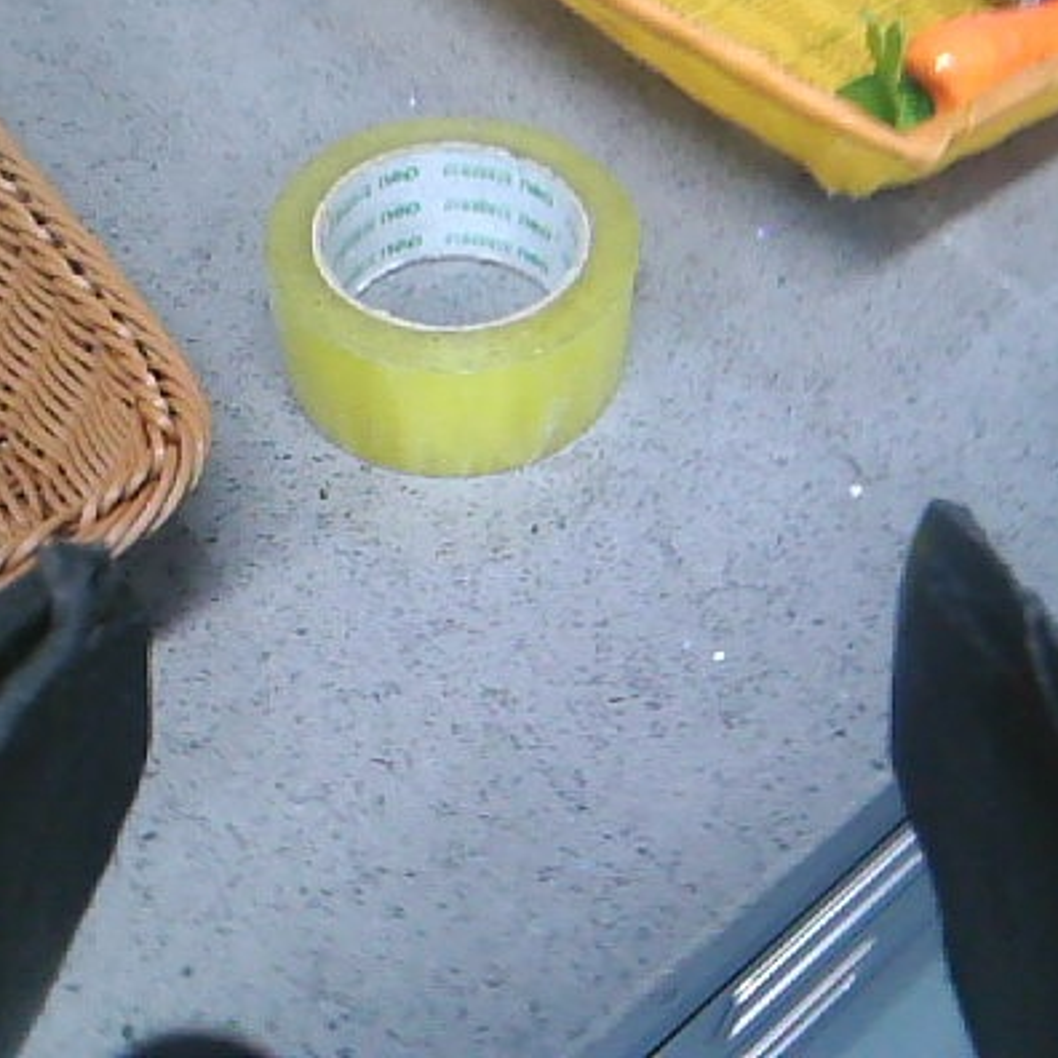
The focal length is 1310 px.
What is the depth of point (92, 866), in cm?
9.9
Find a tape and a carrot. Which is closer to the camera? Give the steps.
Tape: at (490, 396), depth ≈ 36.0 cm
Carrot: at (960, 57), depth ≈ 46.0 cm
Comparison: 36.0 < 46.0
Closer: tape
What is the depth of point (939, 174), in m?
0.49
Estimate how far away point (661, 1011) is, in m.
0.29
